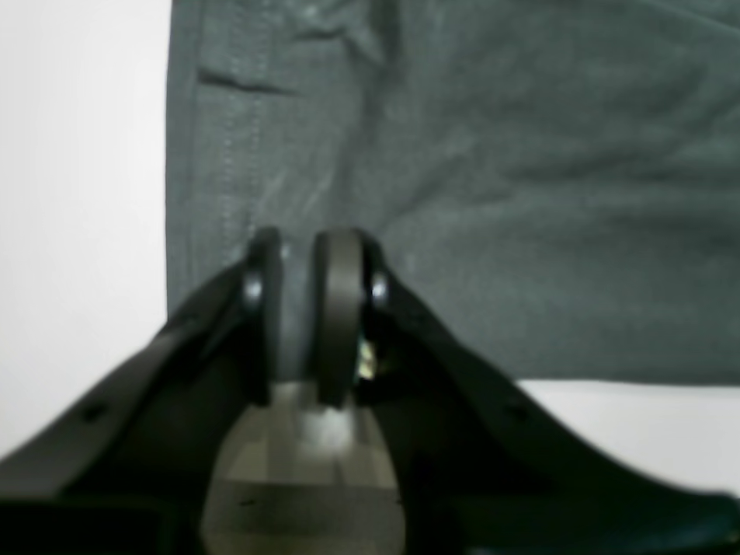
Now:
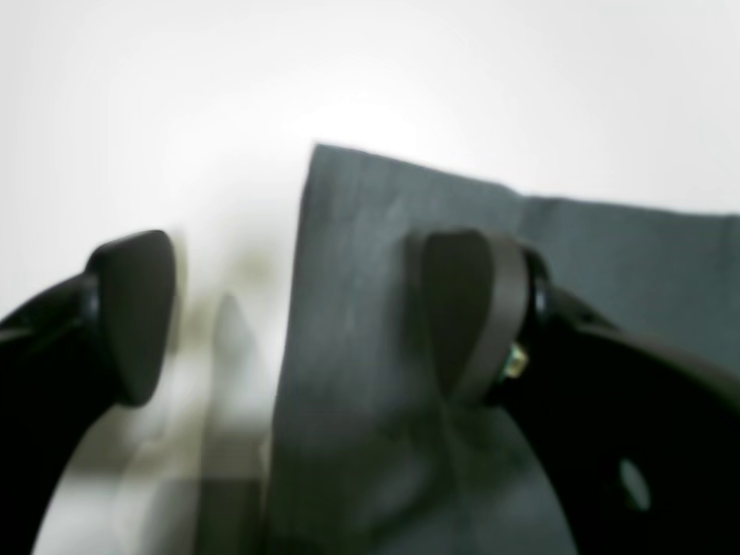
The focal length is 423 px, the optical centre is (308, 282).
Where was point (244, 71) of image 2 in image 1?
out of view
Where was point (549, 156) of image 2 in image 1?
out of view
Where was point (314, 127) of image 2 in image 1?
out of view
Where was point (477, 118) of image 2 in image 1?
out of view
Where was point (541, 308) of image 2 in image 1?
on the gripper
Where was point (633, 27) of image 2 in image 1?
out of view
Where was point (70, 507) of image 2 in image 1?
out of view
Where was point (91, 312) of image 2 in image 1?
on the gripper
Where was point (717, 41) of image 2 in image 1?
out of view
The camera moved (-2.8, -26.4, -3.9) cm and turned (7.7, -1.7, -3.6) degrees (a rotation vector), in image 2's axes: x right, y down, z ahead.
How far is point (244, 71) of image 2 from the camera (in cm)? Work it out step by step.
Match in image 1: out of view, so can't triangulate
Depth ≈ 14.3 cm
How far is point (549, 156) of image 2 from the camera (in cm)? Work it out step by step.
Match in image 1: out of view, so can't triangulate
Depth ≈ 13.9 cm
